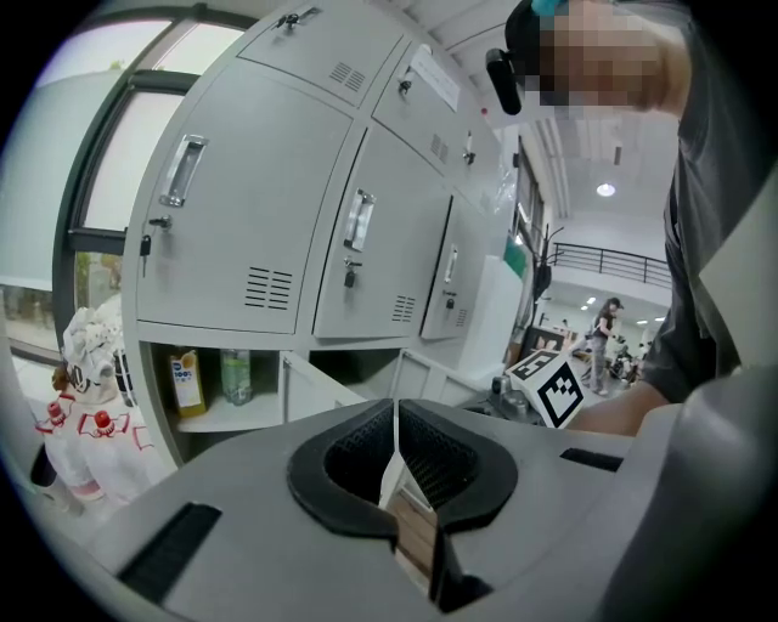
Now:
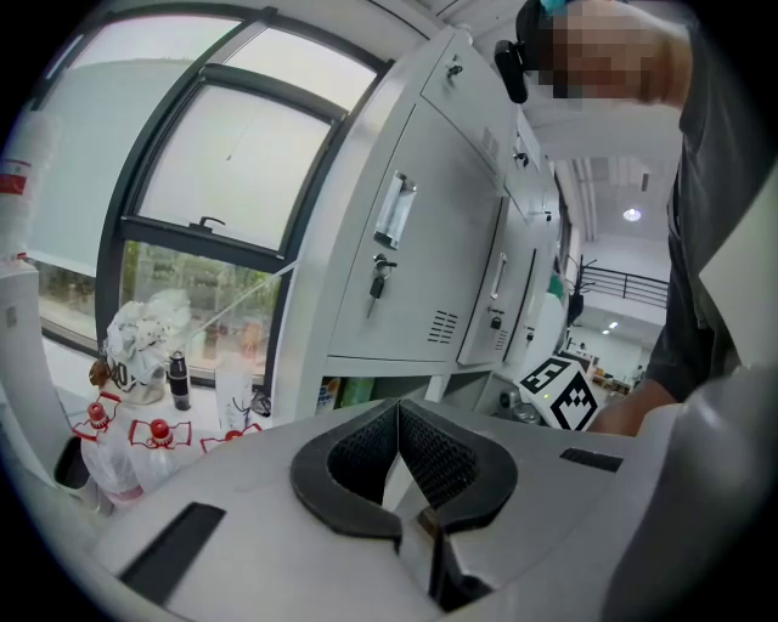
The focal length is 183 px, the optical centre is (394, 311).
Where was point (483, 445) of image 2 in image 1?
on the gripper
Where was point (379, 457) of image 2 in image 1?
on the gripper
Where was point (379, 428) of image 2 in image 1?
on the gripper
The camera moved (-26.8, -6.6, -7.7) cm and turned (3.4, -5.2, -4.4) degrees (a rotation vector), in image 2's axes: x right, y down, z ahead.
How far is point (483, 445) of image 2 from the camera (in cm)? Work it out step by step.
In image 1: it moves with the camera, so can't triangulate
Depth ~ 5.7 cm
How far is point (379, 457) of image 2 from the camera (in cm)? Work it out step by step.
In image 1: it moves with the camera, so can't triangulate
Depth ~ 8.1 cm
